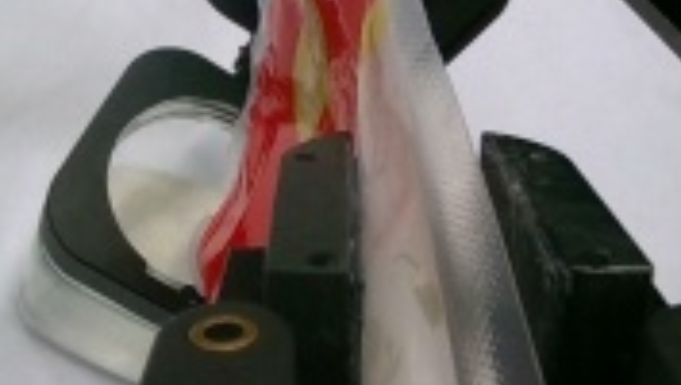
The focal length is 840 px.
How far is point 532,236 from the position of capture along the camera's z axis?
87 mm

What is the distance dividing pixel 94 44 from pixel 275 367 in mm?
274

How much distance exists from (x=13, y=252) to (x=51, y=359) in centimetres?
3.9

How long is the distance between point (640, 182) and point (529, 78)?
0.252 feet

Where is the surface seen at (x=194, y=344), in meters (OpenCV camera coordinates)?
(-0.013, 0.013, 0.073)

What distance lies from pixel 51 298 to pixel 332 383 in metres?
0.216

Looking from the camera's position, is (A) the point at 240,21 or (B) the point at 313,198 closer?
(B) the point at 313,198

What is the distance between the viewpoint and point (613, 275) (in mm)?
79

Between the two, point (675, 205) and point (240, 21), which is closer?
point (240, 21)

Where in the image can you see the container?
(136,213)

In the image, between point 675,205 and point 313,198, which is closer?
point 313,198

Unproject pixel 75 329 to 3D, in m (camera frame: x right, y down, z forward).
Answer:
(-0.087, 0.045, 0.272)

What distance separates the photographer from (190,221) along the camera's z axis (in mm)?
311

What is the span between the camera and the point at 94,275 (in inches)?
8.17

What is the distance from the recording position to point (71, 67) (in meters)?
0.311

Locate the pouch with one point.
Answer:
(348, 98)

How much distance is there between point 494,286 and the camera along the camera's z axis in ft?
0.277

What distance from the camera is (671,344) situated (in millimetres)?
74

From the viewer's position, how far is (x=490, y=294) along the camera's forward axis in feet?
0.275
